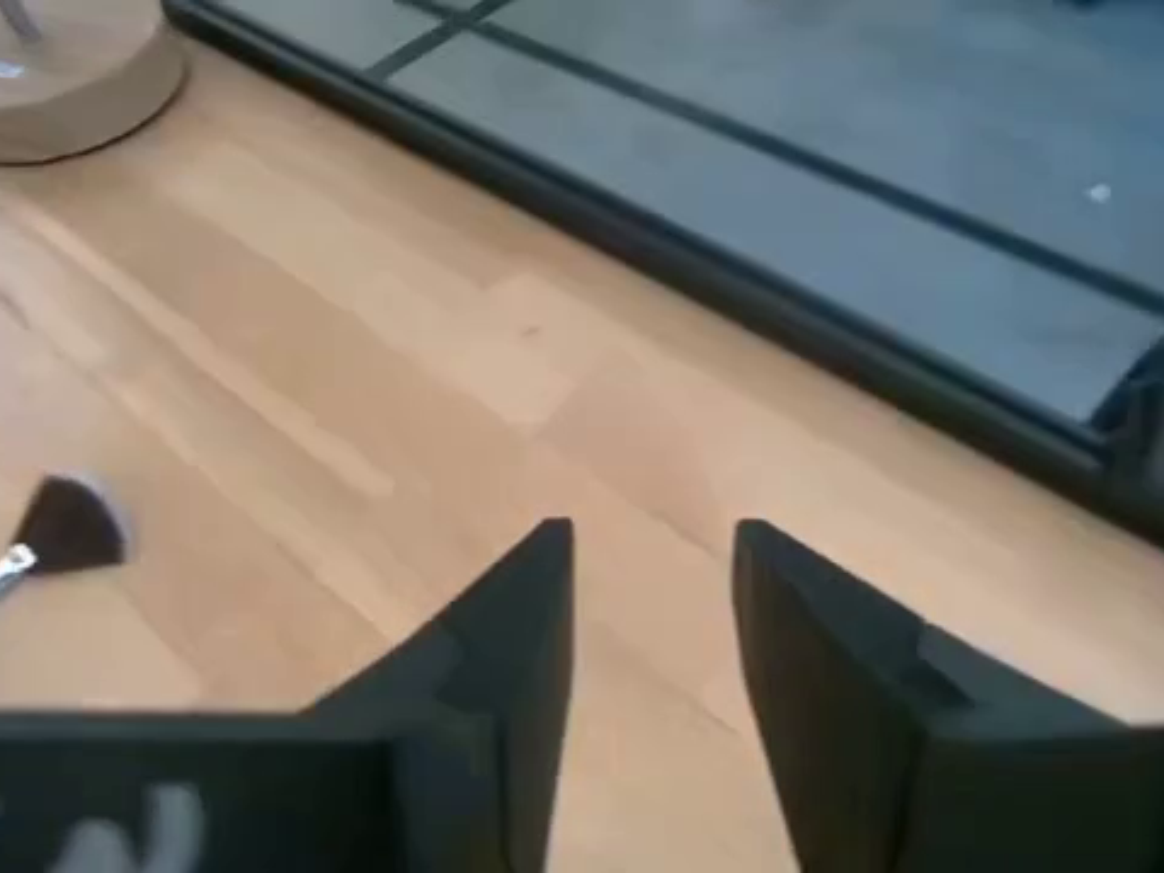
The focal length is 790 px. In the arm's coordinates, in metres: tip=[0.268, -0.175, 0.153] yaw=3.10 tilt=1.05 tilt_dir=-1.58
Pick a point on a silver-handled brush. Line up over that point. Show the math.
Silver-handled brush: at (66, 541)
Spot straight below the gripper: (639, 846)
Error right in the picture ≈ -0.205 m
Error up in the picture ≈ 0.099 m
Picture right, in the arm's axes = (cos(yaw), sin(yaw)) = (cos(3.10), sin(3.10)) = (-0.999, 0.042)
Picture up, in the arm's axes = (-sin(yaw), cos(yaw)) = (-0.042, -0.999)
Move = error right × picture right + error up × picture up = -0.205 × (-0.999, 0.042) + 0.099 × (-0.042, -0.999) = (0.201, -0.108) m
New position = tip + move = (0.268, -0.175) + (0.201, -0.108) = (0.469, -0.283) m
Distance to move = √(0.201² + (-0.108)²) = 0.228 m
Lined up already (within 0.02 m)? 0.228 ≥ 0.02, so no
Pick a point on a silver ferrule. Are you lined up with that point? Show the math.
Silver ferrule: at (13, 566)
Spot straight below the gripper: (639, 846)
Error right in the picture ≈ -0.221 m
Error up in the picture ≈ 0.088 m
Picture right, in the arm's axes = (cos(yaw), sin(yaw)) = (cos(3.10), sin(3.10)) = (-0.999, 0.042)
Picture up, in the arm's axes = (-sin(yaw), cos(yaw)) = (-0.042, -0.999)
Move = error right × picture right + error up × picture up = -0.221 × (-0.999, 0.042) + 0.088 × (-0.042, -0.999) = (0.217, -0.097) m
New position = tip + move = (0.268, -0.175) + (0.217, -0.097) = (0.485, -0.272) m
Distance to move = √(0.217² + (-0.097)²) = 0.238 m
Lined up (within 0.02 m)? 0.238 ≥ 0.02, so no
